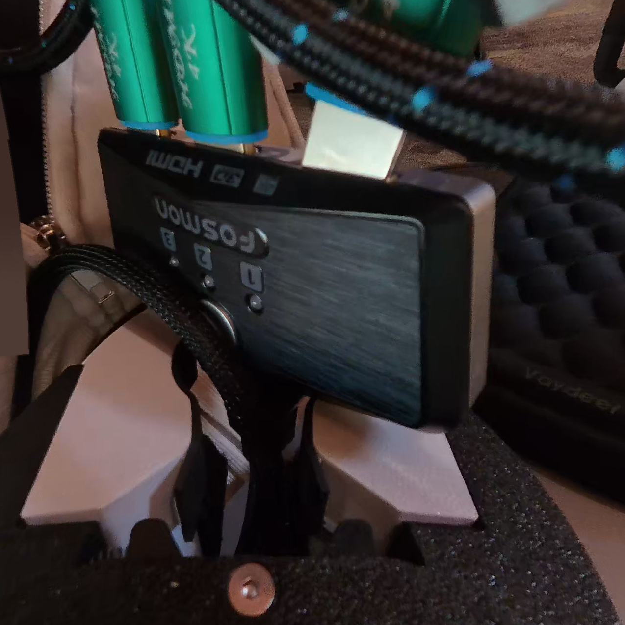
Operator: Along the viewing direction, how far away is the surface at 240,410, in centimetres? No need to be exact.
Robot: 8 centimetres
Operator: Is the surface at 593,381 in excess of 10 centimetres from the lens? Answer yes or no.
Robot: Yes
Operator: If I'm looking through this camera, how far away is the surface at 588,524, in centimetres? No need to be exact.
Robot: 13 centimetres
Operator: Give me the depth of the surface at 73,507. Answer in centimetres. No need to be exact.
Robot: 6 centimetres
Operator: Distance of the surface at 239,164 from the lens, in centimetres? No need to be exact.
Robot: 7 centimetres
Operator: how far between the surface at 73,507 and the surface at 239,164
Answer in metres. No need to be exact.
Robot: 0.06 metres
